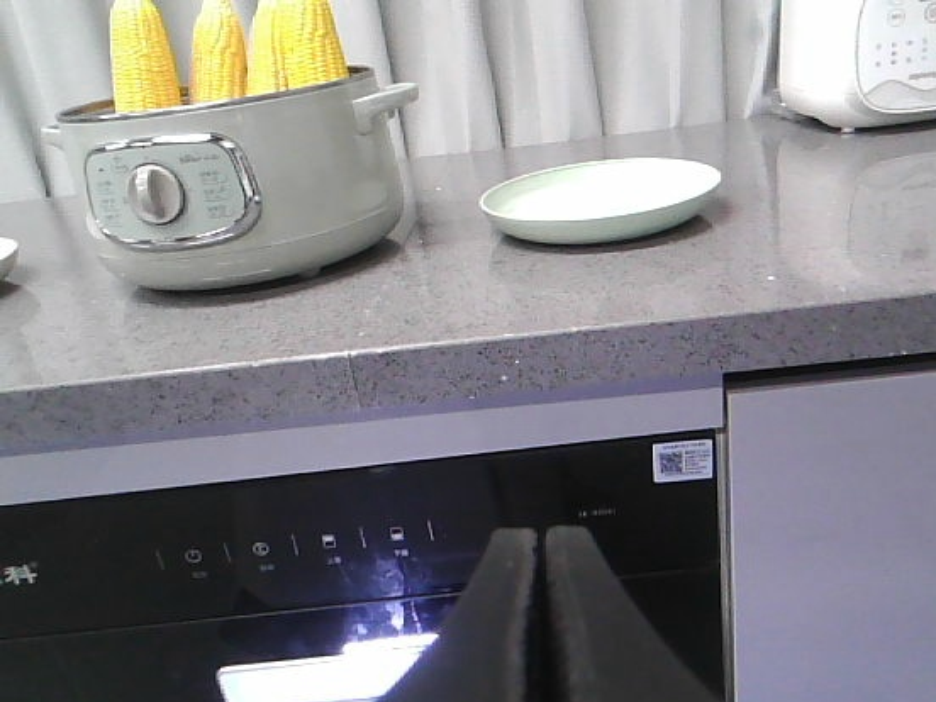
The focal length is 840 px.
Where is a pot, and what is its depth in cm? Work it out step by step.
Location: (273, 185)
Edge pixels: (85, 204), (395, 162)
Apparent size = sqrt((395 - 85)^2 + (204 - 162)^2) = 313 px
Actual size: about 22.4 cm
Distance from the camera = focal length * actual size / apparent size = 840 * 22.4 / 313 = 60.1 cm
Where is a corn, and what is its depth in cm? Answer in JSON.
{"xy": [141, 55], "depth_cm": 67.2}
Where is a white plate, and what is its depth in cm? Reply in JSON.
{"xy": [619, 199], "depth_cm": 73.3}
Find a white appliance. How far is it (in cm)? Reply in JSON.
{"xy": [865, 63], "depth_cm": 83.4}
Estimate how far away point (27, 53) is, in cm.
102.5
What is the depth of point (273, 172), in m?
0.582
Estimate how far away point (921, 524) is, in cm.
57.0
